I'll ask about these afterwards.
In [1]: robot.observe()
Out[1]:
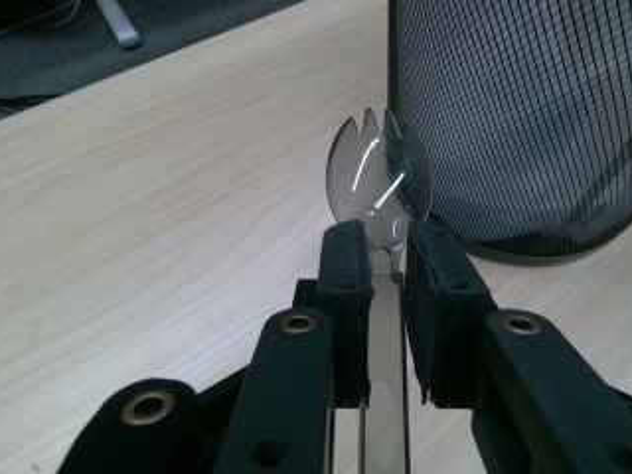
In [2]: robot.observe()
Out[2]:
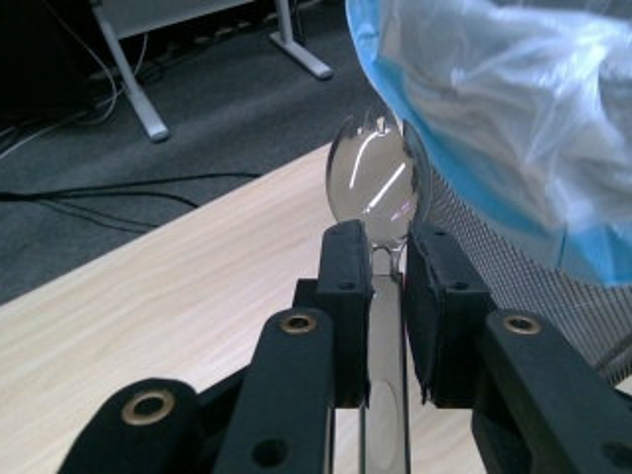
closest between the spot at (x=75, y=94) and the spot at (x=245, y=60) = spot at (x=75, y=94)
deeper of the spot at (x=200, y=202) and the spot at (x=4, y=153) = spot at (x=4, y=153)
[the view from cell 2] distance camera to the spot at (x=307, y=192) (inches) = 19.5
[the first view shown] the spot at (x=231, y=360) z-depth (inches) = 10.1
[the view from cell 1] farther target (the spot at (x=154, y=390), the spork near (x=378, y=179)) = spork near (x=378, y=179)
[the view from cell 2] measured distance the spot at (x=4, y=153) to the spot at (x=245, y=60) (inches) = 42.0
